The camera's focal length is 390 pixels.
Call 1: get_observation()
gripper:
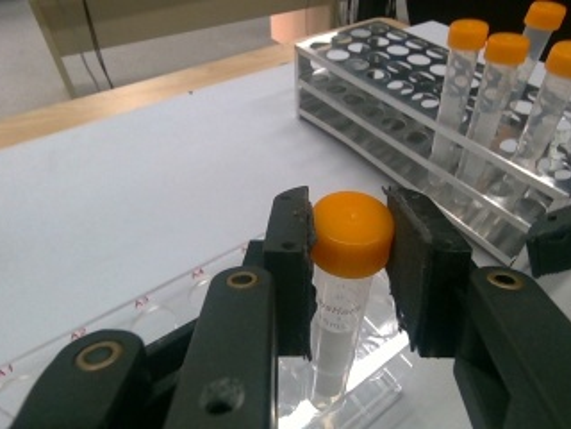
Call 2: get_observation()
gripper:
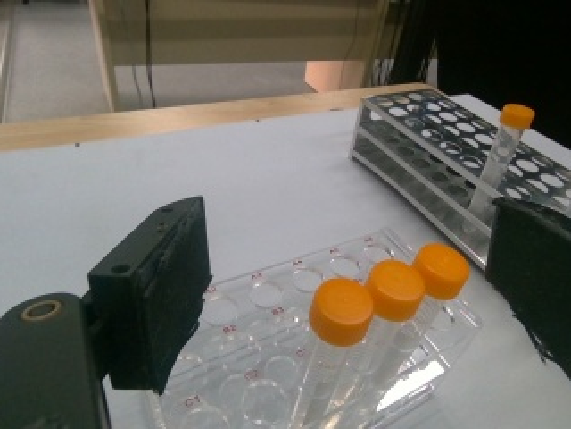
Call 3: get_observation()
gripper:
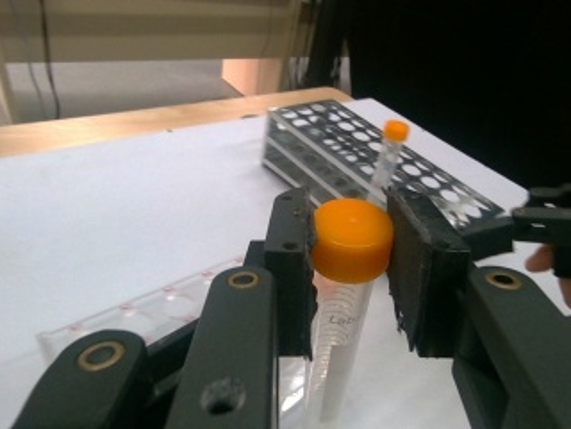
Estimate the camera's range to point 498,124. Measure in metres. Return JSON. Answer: {"estimate_m": 1.12}
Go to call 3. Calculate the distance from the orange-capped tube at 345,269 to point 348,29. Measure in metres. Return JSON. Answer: {"estimate_m": 1.68}
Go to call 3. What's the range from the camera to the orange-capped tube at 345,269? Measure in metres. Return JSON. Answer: {"estimate_m": 0.10}
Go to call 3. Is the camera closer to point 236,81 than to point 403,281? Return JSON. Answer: {"estimate": false}
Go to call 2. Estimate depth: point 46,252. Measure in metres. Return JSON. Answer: {"estimate_m": 0.29}
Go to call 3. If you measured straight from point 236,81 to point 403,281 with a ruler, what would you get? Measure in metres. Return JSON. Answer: {"estimate_m": 2.38}
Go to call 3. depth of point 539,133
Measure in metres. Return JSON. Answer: {"estimate_m": 1.03}
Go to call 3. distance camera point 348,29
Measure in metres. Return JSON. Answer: {"estimate_m": 1.57}
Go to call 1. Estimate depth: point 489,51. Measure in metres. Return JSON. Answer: {"estimate_m": 0.20}
